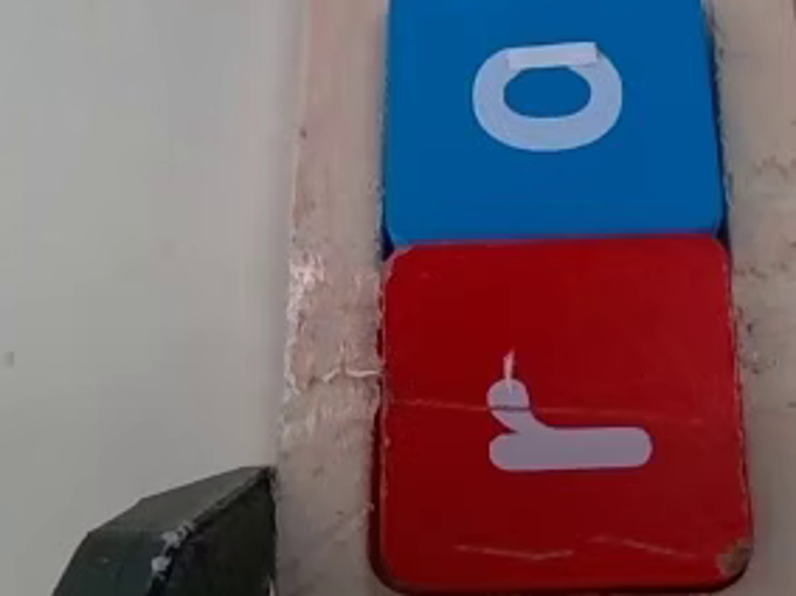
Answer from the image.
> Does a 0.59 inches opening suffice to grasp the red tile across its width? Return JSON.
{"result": false}
